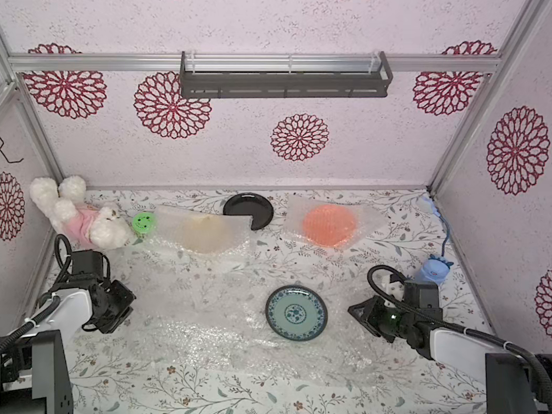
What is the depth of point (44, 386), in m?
0.45
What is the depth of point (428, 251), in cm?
108.4
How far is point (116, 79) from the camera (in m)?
0.99
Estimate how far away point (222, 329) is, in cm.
90.8
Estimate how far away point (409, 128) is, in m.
1.12
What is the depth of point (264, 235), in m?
1.12
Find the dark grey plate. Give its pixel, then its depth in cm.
(247, 203), 118.0 cm
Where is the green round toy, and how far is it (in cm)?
(144, 222), 109.1 cm
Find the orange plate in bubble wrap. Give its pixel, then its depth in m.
(334, 222), 1.108 m
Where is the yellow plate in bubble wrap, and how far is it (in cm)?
(199, 231), 110.0 cm
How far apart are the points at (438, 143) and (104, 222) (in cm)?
98.1
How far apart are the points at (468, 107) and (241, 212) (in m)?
0.68
